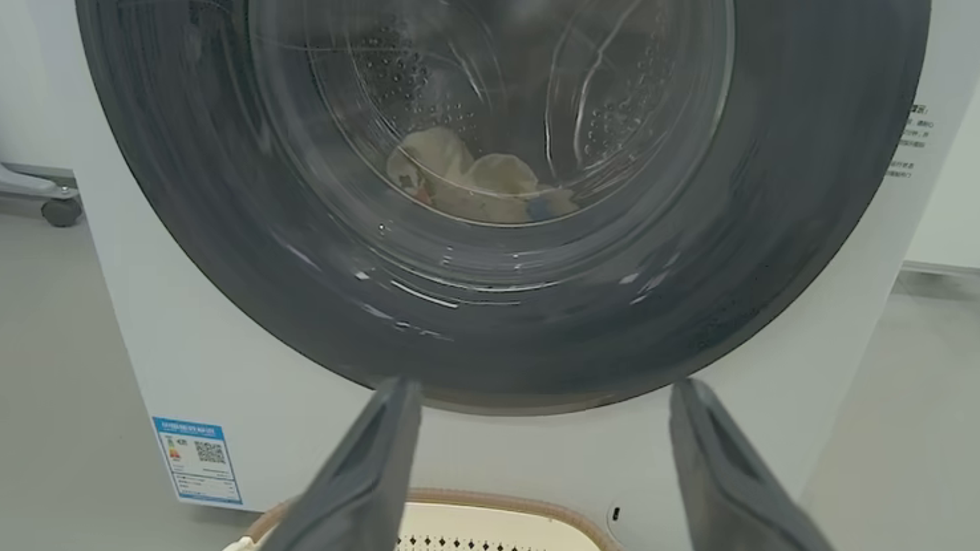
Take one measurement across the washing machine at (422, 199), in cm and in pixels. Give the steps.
True size ≈ 58.3 cm
Edge pixels: (85, 199), (926, 199)
Size in the image = 926 − 85 = 841 px
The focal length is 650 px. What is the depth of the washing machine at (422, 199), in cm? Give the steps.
Distance = focal length × true size / size in the image = 650 × 58.3 / 841 = 45.1 cm
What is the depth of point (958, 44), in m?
0.372
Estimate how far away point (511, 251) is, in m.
0.495
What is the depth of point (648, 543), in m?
0.625
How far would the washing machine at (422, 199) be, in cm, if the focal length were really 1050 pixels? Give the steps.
Distance = focal length × true size / size in the image = 1050 × 58.3 / 841 = 72.8 cm
